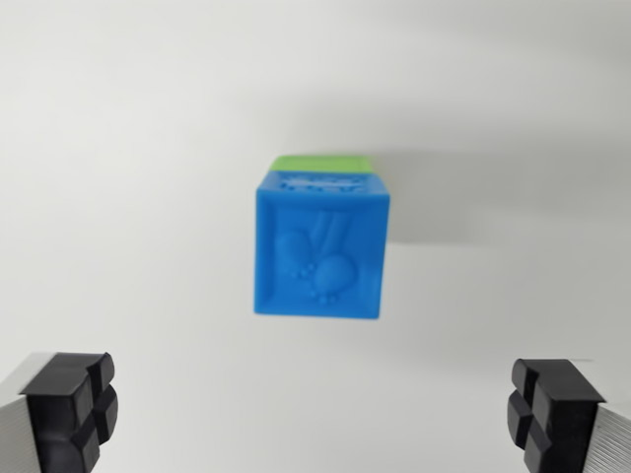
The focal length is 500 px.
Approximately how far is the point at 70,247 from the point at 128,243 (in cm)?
3.6

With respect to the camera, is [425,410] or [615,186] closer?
[615,186]

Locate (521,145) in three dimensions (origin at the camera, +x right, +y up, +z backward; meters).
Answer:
(0.115, 0.054, -0.291)

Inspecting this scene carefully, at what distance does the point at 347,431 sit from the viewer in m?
0.347

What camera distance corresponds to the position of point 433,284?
12.43 inches

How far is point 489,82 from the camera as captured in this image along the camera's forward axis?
11.08 inches

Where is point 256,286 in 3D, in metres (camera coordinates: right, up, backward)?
(-0.028, -0.020, -0.207)

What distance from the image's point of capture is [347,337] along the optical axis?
327mm

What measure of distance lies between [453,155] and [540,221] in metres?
0.068

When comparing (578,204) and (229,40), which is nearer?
(229,40)

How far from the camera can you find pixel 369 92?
0.284m

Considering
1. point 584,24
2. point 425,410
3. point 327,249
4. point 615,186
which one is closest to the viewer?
point 327,249

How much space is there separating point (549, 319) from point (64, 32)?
0.335 m

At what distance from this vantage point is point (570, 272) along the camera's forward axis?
313 millimetres

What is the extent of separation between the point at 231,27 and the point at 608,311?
0.941ft

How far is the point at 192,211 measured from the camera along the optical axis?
0.304 meters

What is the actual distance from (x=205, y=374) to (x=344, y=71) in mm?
214

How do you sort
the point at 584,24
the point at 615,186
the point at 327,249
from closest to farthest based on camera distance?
the point at 327,249, the point at 584,24, the point at 615,186

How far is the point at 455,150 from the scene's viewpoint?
29.2 centimetres

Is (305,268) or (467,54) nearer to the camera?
(305,268)

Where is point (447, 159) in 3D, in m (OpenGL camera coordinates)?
(0.073, 0.046, -0.294)

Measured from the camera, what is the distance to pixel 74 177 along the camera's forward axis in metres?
0.300

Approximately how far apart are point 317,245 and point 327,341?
0.459 feet
